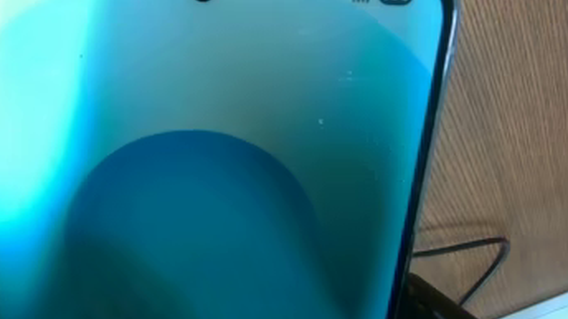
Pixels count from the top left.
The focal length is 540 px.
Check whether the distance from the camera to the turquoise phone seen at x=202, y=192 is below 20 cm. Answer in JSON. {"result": true}
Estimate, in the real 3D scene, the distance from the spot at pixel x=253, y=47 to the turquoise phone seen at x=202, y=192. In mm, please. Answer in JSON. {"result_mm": 23}
